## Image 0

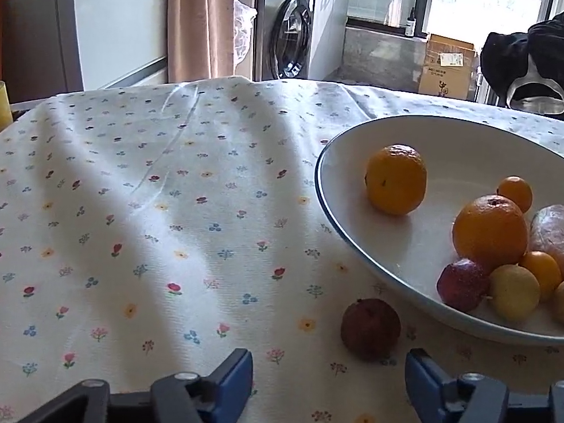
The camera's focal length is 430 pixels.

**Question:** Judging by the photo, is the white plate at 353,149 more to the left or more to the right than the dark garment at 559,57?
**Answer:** left

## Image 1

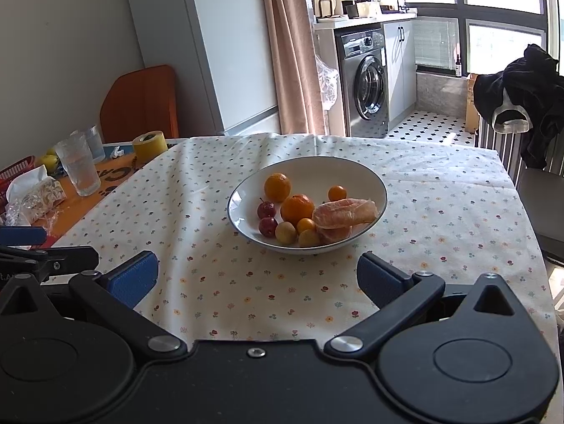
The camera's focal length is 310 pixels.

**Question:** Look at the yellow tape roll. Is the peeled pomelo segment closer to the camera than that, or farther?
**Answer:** closer

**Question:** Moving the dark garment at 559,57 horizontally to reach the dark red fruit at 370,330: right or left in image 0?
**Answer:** left

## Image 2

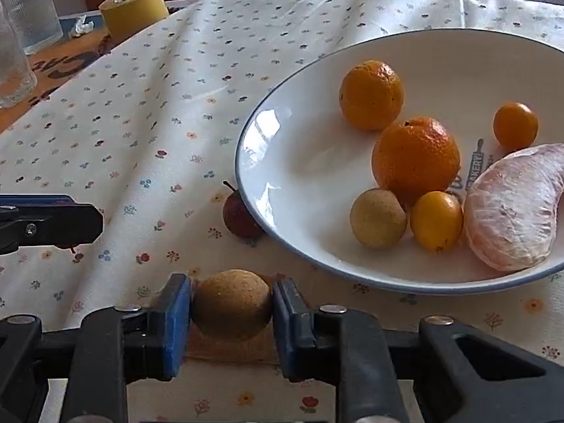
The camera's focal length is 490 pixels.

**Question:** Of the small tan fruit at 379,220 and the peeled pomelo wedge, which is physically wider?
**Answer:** peeled pomelo wedge

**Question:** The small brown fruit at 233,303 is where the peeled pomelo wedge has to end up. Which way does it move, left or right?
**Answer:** left

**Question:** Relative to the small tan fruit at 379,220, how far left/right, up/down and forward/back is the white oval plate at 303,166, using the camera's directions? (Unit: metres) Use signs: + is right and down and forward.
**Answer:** [-0.02, -0.02, +0.06]

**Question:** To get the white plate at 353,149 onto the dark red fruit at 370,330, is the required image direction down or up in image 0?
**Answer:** down

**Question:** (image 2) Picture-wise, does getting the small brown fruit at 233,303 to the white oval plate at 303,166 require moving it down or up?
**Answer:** up

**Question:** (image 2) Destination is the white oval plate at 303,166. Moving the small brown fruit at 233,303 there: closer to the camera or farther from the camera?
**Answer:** farther

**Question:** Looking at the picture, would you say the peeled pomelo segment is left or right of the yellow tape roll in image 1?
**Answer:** right

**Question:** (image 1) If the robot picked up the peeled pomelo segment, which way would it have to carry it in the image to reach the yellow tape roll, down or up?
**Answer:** up

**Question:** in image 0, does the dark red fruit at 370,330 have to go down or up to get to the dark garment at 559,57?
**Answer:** up

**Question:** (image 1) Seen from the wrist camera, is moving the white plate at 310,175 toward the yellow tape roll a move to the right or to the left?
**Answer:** left

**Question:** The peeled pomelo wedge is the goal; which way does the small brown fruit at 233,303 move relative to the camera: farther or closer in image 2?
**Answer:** farther

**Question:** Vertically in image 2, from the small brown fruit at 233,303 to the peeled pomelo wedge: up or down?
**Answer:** up

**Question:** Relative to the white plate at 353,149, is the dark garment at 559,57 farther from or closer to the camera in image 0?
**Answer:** farther

